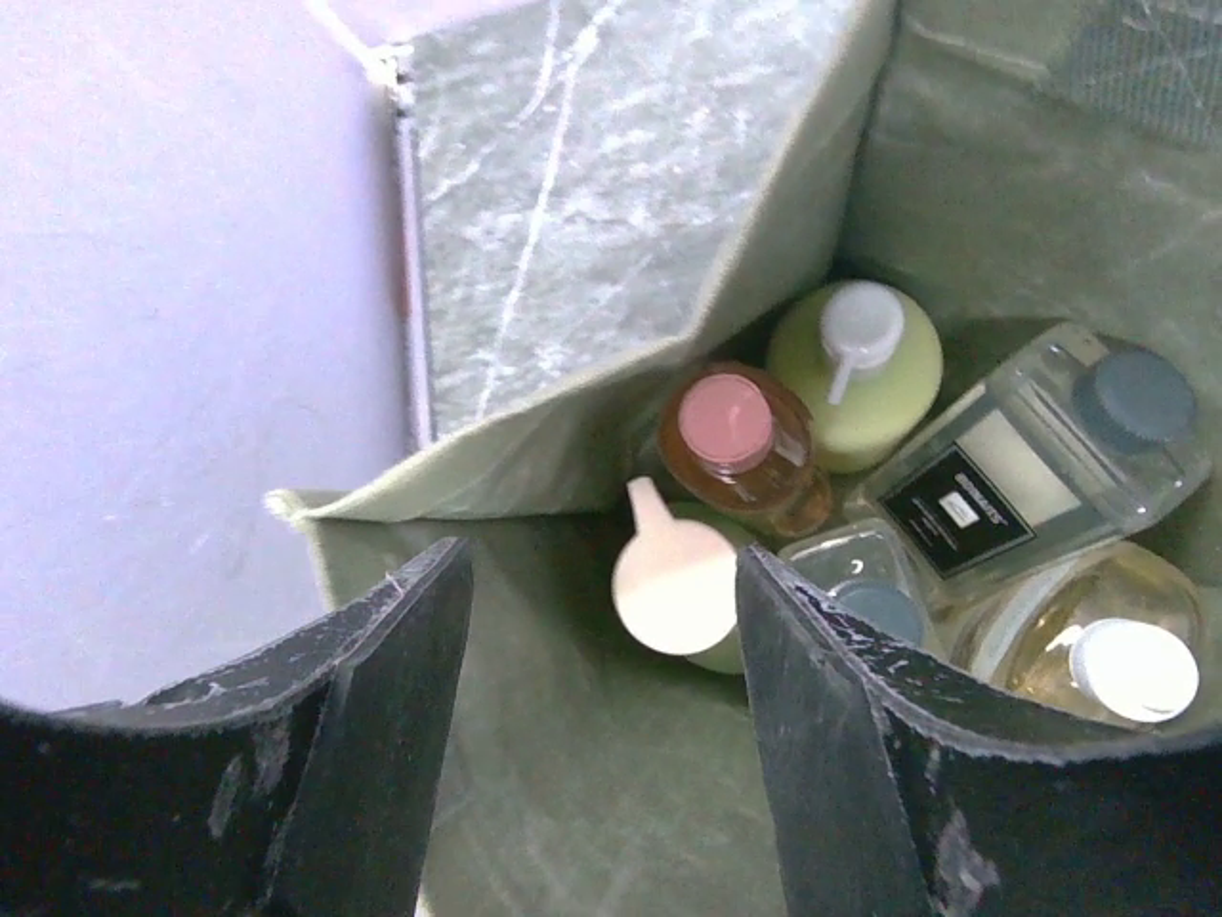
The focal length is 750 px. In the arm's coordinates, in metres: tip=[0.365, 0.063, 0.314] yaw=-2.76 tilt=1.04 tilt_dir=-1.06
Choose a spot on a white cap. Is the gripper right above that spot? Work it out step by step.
White cap: at (1117, 650)
Spot straight below the gripper: (696, 568)
Error right in the picture ≈ 0.133 m
Error up in the picture ≈ -0.026 m
Picture right, in the arm's axes = (cos(yaw), sin(yaw)) = (cos(-2.76), sin(-2.76)) = (-0.928, -0.372)
Picture up, in the arm's axes = (-sin(yaw), cos(yaw)) = (0.372, -0.928)
Move = error right · picture right + error up · picture up = 0.133 · (-0.928, -0.372) + (-0.026) · (0.372, -0.928) = (-0.133, -0.025) m
New position = tip + move = (0.365, 0.063) + (-0.133, -0.025) = (0.232, 0.038) m
Length of the move = √((-0.133)² + (-0.025)²) = 0.135 m
Lined up (within 0.02 m)? 0.135 ≥ 0.02, so no
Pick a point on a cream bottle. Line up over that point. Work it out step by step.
Cream bottle: at (676, 589)
Spot straight below the gripper: (696, 568)
Error right in the picture ≈ -0.007 m
Error up in the picture ≈ -0.008 m
Picture right, in the arm's axes = (cos(yaw), sin(yaw)) = (cos(-2.76), sin(-2.76)) = (-0.928, -0.372)
Picture up, in the arm's axes = (-sin(yaw), cos(yaw)) = (0.372, -0.928)
Move = error right · picture right + error up · picture up = -0.007 · (-0.928, -0.372) + (-0.008) · (0.372, -0.928) = (0.004, 0.010) m
New position = tip + move = (0.365, 0.063) + (0.004, 0.010) = (0.369, 0.073) m
Length of the move = √(0.004² + 0.010²) = 0.011 m
Lined up to begin with (within 0.02 m)? 0.011 < 0.02, so yes
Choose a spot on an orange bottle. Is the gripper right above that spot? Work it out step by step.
Orange bottle: at (736, 444)
Spot straight below the gripper: (696, 568)
Error right in the picture ≈ 0.016 m
Error up in the picture ≈ 0.041 m
Picture right, in the arm's axes = (cos(yaw), sin(yaw)) = (cos(-2.76), sin(-2.76)) = (-0.928, -0.372)
Picture up, in the arm's axes = (-sin(yaw), cos(yaw)) = (0.372, -0.928)
Move = error right · picture right + error up · picture up = 0.016 · (-0.928, -0.372) + 0.041 · (0.372, -0.928) = (0.000, -0.044) m
New position = tip + move = (0.365, 0.063) + (0.000, -0.044) = (0.365, 0.019) m
Length of the move = √(0.000² + (-0.044)²) = 0.044 m
Lined up (within 0.02 m)? 0.044 ≥ 0.02, so no
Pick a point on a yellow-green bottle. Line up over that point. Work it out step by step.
Yellow-green bottle: at (860, 362)
Spot straight below the gripper: (696, 568)
Error right in the picture ≈ 0.061 m
Error up in the picture ≈ 0.076 m
Picture right, in the arm's axes = (cos(yaw), sin(yaw)) = (cos(-2.76), sin(-2.76)) = (-0.928, -0.372)
Picture up, in the arm's axes = (-sin(yaw), cos(yaw)) = (0.372, -0.928)
Move = error right · picture right + error up · picture up = 0.061 · (-0.928, -0.372) + 0.076 · (0.372, -0.928) = (-0.028, -0.093) m
New position = tip + move = (0.365, 0.063) + (-0.028, -0.093) = (0.337, -0.030) m
Length of the move = √((-0.028)² + (-0.093)²) = 0.097 m
Lined up to begin with (within 0.02 m)? 0.097 ≥ 0.02, so no
